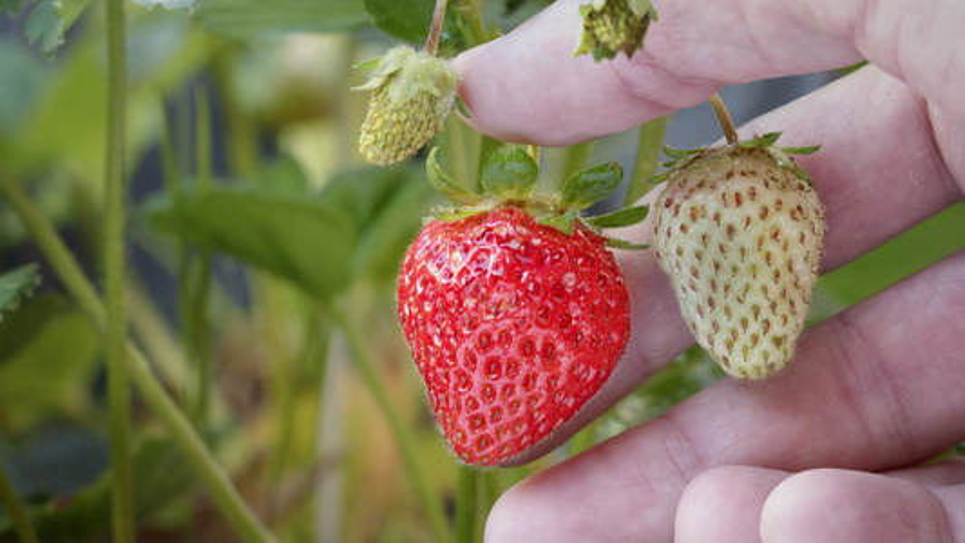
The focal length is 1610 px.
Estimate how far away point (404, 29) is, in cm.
21.0
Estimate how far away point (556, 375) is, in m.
0.192
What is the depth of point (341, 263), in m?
0.270
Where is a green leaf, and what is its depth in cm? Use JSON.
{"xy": [267, 232], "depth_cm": 26.9}
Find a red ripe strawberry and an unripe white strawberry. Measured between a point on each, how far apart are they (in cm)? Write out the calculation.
Red ripe strawberry: pixel (511, 308), depth ≈ 19.0 cm
Unripe white strawberry: pixel (741, 250), depth ≈ 19.0 cm
Difference across the image ≈ 2.8 cm
Depth difference = 19.0 − 19.0 = 0.0 cm
Total distance = √(difference across the image² + depth difference²) = √(2.8² + 0.0²) = 2.8 cm
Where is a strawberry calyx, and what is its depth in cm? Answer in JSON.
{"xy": [544, 209], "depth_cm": 19.7}
